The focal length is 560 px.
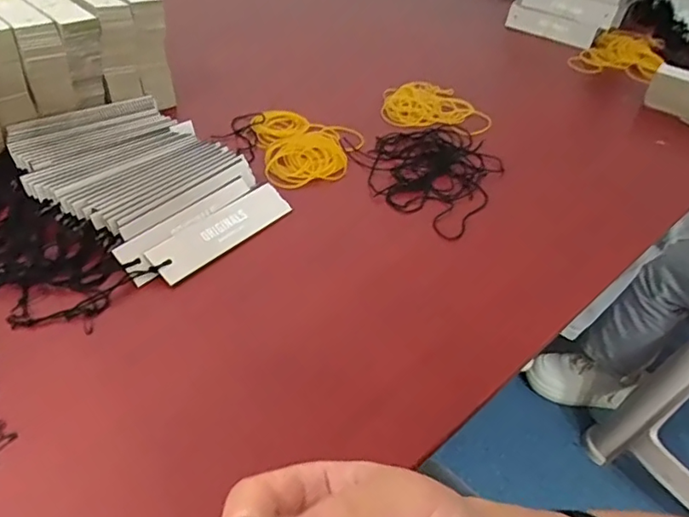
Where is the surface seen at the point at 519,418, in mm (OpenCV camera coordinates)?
(408, 373, 1294)

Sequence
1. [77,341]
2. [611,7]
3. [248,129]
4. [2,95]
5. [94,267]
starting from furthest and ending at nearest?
1. [611,7]
2. [248,129]
3. [2,95]
4. [94,267]
5. [77,341]

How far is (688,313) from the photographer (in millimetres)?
1029

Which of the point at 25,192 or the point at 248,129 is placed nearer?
the point at 25,192

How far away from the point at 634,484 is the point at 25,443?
1230 millimetres

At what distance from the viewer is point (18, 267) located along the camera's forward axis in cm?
40.0

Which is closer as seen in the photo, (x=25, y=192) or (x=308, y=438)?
(x=308, y=438)

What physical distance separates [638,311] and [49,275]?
1.044m

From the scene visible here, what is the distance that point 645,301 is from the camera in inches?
41.70

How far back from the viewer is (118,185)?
0.429m

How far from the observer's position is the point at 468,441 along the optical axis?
121.8 cm

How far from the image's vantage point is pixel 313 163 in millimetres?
520

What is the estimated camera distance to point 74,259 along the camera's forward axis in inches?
16.10

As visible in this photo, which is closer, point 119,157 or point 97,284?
point 97,284

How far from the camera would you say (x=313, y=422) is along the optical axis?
1.224ft

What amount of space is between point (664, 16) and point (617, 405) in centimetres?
87.6

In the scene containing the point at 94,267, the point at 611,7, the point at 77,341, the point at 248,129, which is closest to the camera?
the point at 77,341

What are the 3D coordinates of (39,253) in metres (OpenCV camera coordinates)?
(-0.224, -0.004, 0.409)

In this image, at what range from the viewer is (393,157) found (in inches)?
21.95

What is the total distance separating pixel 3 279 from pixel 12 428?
12.4cm

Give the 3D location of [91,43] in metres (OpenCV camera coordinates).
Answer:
(-0.224, -0.190, 0.492)

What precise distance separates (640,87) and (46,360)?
737mm

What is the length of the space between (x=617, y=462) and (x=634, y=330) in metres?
0.316
